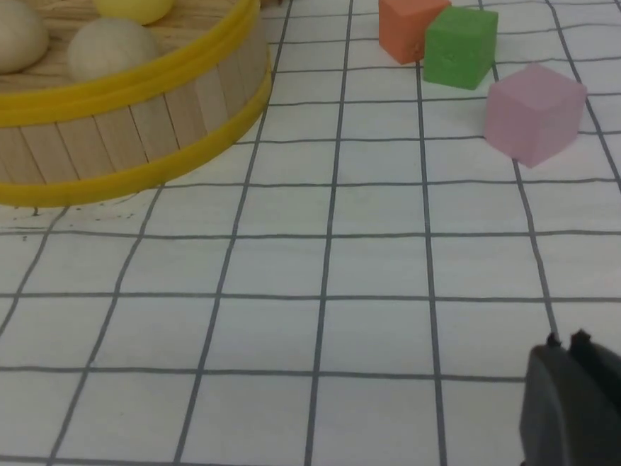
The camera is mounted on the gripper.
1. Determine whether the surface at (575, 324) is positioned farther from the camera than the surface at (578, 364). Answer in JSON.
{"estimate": true}
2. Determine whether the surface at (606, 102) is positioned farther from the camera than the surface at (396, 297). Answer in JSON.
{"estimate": true}
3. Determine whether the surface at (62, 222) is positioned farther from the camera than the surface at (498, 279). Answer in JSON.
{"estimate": true}
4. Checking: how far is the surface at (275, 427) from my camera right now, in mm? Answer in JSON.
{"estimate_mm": 247}
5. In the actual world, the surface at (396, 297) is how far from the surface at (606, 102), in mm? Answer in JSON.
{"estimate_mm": 194}
